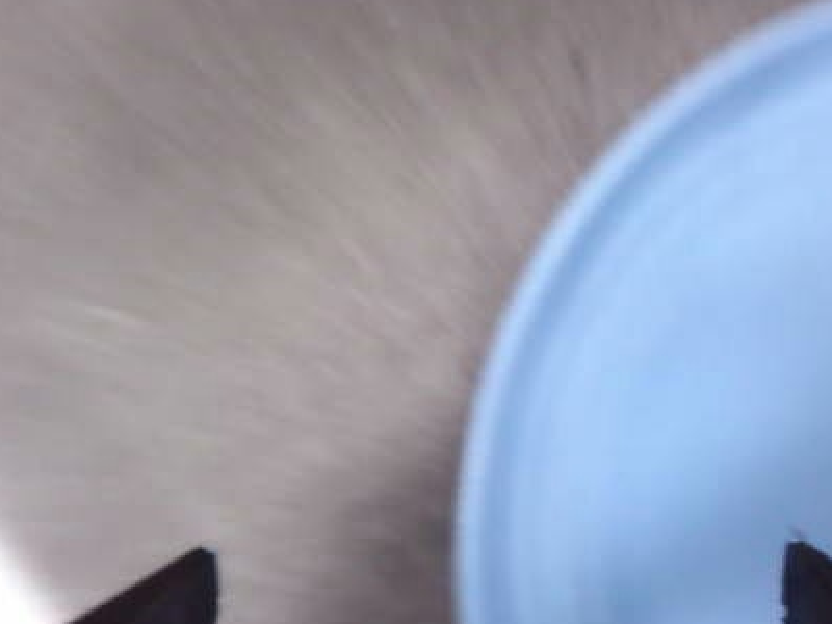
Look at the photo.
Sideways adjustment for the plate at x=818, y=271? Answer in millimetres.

61 millimetres to the right.

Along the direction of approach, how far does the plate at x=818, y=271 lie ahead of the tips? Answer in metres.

About 0.07 metres.

